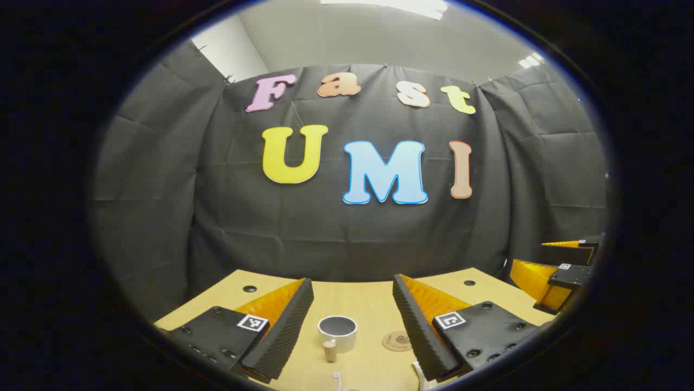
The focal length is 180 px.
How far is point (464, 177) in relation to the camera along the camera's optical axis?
0.675 metres

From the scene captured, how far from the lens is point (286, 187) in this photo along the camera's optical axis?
0.693 meters

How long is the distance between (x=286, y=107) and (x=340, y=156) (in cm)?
40.4

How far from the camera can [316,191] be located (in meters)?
0.696

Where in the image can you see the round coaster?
(397, 341)

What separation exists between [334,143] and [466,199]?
660 mm

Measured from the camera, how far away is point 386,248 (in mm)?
701

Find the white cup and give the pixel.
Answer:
(338,333)

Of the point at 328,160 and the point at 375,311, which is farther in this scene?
the point at 328,160

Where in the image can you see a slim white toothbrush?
(338, 380)

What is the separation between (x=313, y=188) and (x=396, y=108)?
0.575 m

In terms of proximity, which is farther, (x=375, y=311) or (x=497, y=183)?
(x=497, y=183)

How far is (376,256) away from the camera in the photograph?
2.294 feet

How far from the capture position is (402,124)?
2.272 ft

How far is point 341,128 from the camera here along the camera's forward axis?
2.265 feet

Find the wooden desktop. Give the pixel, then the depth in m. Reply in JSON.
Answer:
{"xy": [352, 304], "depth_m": 0.492}

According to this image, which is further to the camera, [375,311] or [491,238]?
[491,238]

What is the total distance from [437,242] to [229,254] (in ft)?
3.374

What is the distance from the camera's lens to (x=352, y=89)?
686 mm

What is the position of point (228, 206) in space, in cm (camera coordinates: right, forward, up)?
(-57.5, 68.7, -3.0)

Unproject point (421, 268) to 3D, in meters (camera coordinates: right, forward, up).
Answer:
(0.340, 0.703, -0.359)
